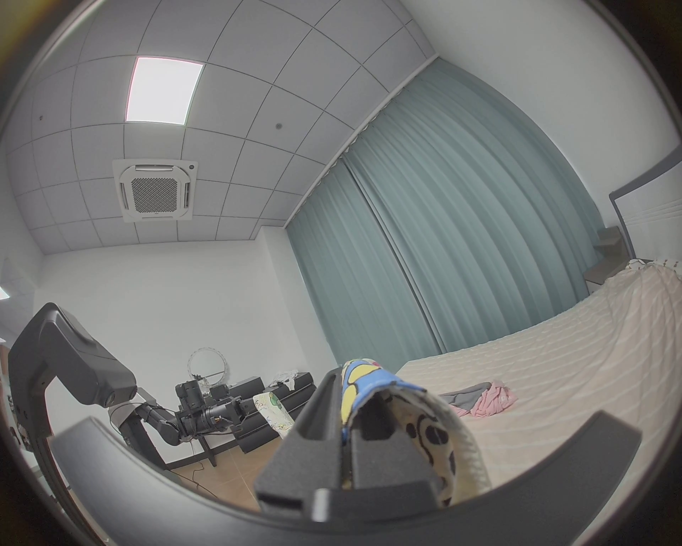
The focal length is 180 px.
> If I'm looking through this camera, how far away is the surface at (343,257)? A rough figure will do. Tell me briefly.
Depth: 2.3 m.
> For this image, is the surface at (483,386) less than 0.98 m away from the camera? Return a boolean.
true
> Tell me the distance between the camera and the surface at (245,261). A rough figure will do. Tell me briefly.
Estimated at 2.9 m.
